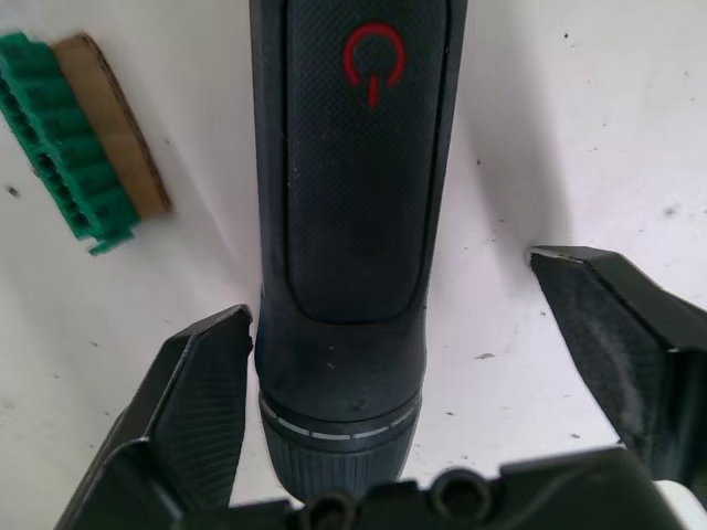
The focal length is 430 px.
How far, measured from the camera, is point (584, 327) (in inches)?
3.23

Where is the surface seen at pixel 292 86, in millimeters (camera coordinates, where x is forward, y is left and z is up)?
(69, 10, 29)

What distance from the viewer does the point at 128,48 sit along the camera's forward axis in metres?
0.093

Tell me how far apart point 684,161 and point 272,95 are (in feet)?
0.308

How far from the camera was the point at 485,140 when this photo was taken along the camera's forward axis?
0.318ft

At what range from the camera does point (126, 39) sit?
92mm

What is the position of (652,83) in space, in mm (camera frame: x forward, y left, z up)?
(92, -64, 40)

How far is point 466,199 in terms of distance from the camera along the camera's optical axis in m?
0.103

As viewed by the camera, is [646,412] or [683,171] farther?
[683,171]

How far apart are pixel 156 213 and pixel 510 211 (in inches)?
3.46

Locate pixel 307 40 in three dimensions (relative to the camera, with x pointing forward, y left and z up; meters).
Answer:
(0.066, 0.008, 0.035)

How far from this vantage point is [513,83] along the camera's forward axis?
0.301ft

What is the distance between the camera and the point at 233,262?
11.1 centimetres

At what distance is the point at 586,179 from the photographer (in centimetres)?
10.0

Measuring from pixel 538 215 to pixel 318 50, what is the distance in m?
0.066

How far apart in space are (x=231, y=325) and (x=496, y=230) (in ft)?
0.218

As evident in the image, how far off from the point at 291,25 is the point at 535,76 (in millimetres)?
55

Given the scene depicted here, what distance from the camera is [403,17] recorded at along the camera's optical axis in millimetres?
66

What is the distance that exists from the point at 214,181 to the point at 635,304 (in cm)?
9.1

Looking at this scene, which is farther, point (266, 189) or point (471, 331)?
point (471, 331)

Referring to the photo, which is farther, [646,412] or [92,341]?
[92,341]
